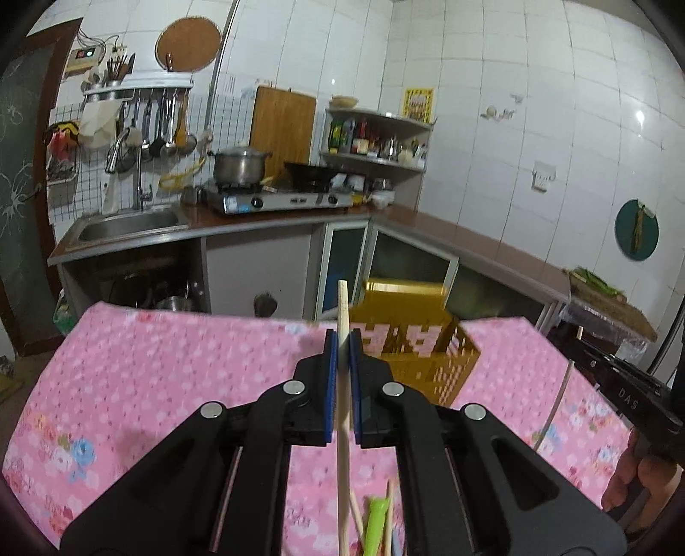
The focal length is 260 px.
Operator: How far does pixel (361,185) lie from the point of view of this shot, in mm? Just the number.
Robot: 1858
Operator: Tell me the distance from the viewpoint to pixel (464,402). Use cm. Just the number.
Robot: 33.9
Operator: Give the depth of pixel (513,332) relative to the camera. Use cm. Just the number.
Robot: 54.0
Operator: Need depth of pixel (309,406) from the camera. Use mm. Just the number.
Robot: 73
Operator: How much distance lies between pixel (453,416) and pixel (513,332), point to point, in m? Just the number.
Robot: 0.617
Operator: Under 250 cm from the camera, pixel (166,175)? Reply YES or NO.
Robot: YES
